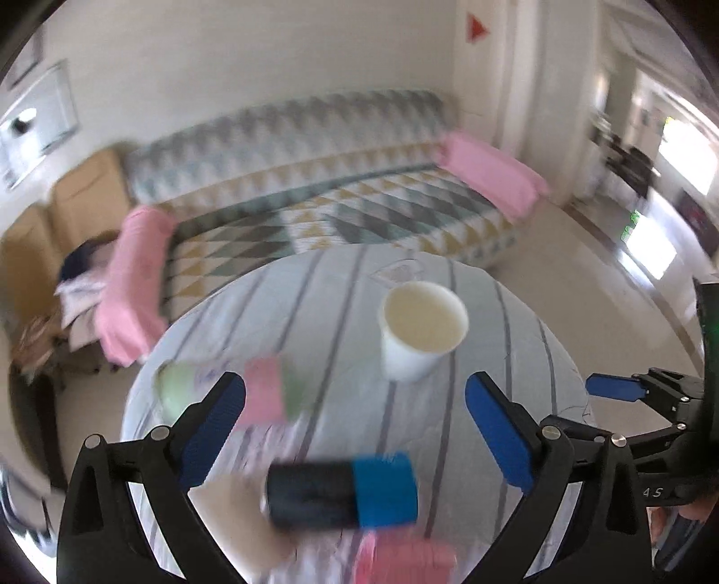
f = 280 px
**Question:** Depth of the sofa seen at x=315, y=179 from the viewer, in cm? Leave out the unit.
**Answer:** 114

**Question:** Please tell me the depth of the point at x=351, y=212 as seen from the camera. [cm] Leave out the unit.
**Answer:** 105

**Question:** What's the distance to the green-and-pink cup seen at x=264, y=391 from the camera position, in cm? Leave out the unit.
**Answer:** 21

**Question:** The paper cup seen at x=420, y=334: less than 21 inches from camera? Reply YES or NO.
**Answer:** YES

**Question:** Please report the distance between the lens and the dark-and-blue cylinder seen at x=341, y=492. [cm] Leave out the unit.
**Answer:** 16

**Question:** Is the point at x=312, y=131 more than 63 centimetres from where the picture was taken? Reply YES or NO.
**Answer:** YES

